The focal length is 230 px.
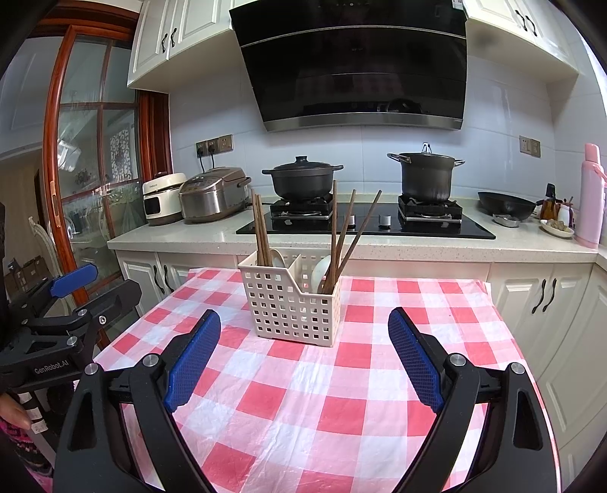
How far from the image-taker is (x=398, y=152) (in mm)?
962

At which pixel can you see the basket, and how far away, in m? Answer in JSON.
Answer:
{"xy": [292, 303], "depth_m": 0.350}

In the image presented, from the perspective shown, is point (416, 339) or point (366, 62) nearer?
point (416, 339)

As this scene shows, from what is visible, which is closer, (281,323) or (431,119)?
(281,323)

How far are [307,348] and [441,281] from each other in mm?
383

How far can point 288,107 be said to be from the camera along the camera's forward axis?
876 millimetres

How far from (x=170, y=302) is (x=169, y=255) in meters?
0.304

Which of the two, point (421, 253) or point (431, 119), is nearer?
point (421, 253)

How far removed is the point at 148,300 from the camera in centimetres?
91.3

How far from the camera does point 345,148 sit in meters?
1.019

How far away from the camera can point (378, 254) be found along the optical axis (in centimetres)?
54.4

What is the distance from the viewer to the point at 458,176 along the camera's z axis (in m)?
0.917

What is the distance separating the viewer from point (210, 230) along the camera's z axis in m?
0.794

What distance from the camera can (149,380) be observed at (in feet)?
0.199

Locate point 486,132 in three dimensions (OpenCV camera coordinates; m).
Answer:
(0.894, -0.581, 0.782)

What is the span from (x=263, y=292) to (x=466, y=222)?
2.316 feet

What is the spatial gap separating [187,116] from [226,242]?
41.56 inches

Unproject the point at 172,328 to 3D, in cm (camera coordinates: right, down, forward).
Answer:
(-28.4, 16.7, 42.4)
